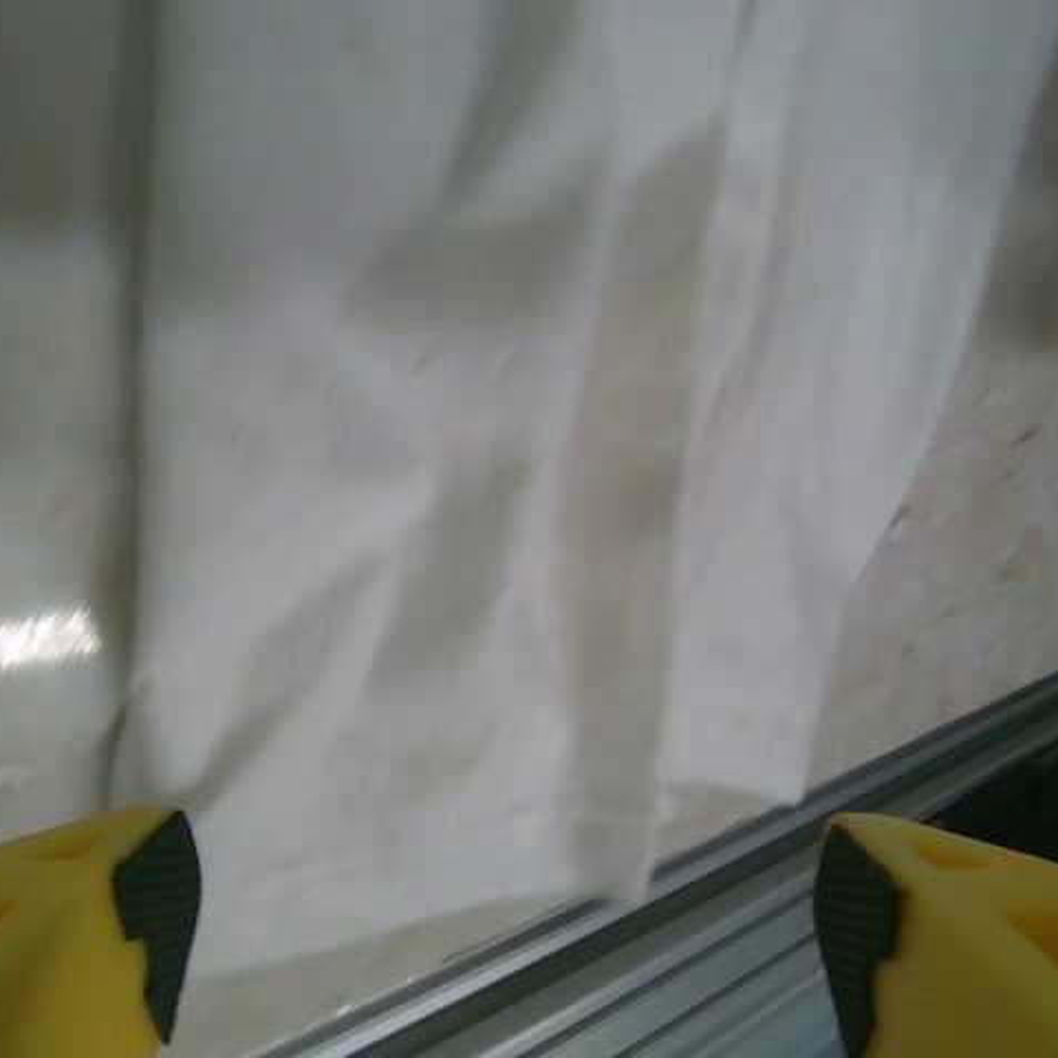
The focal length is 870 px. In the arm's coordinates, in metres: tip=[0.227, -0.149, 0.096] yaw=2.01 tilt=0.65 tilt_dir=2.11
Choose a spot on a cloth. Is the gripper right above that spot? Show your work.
Cloth: at (560, 314)
Going straight down, the gripper lands at: (227, 586)
Offset right in the picture ≈ 0.074 m
Offset up in the picture ≈ 0.042 m
Picture right, in the arm's axes = (cos(yaw), sin(yaw)) = (cos(2.01), sin(2.01)) = (-0.425, 0.905)
Picture up, in the arm's axes = (-sin(yaw), cos(yaw)) = (-0.905, -0.425)
Move = offset right × picture right + offset up × picture up = 0.074 × (-0.425, 0.905) + 0.042 × (-0.905, -0.425) = (-0.069, 0.049) m
Target = tip + move = (0.227, -0.149) + (-0.069, 0.049) = (0.158, -0.100) m
Distance to move = √((-0.069)² + 0.049²) = 0.085 m
Lined up (within 0.02 m)? 0.085 ≥ 0.02, so no
